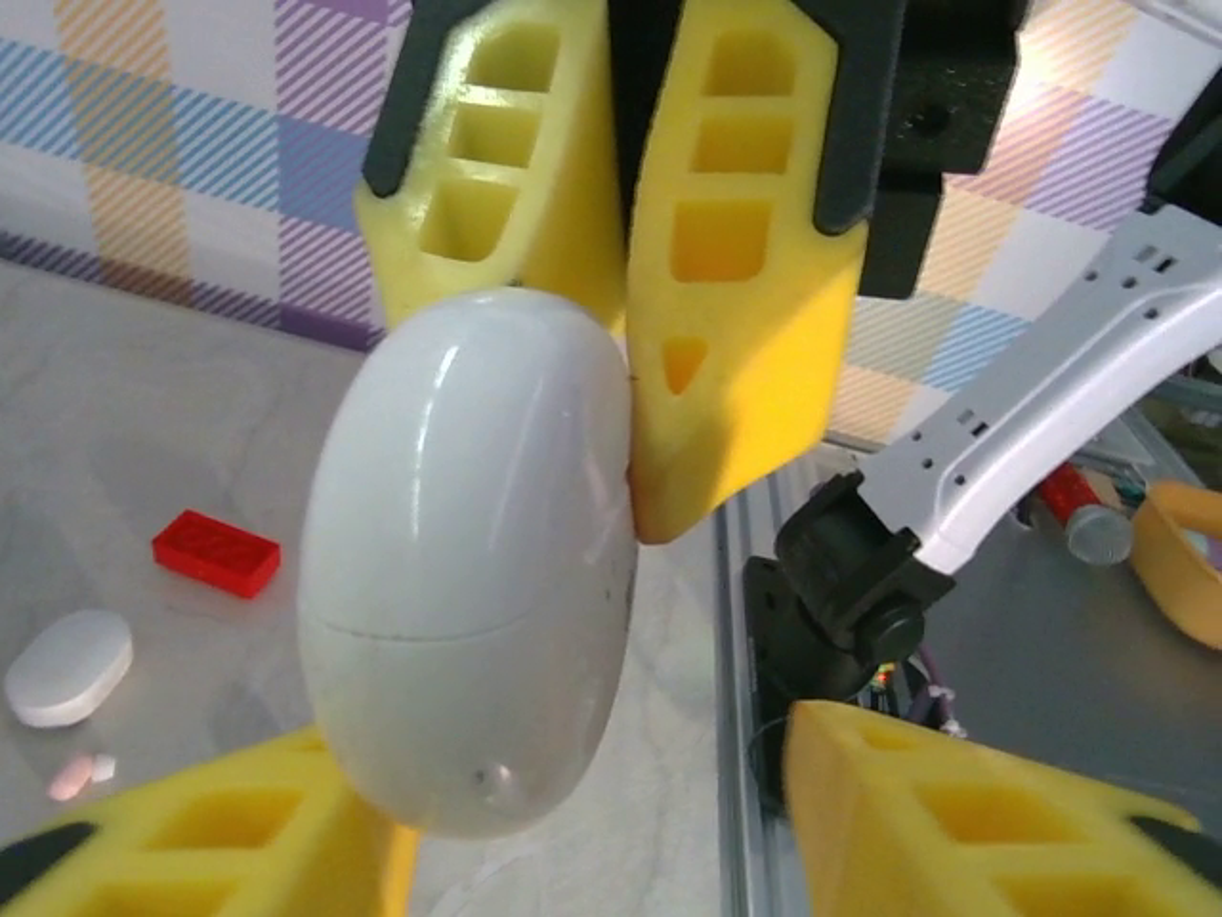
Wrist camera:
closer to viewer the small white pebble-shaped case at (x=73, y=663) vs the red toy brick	the small white pebble-shaped case
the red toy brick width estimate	3.6 cm
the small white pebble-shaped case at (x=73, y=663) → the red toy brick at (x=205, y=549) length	9.2 cm
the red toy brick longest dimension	6.8 cm
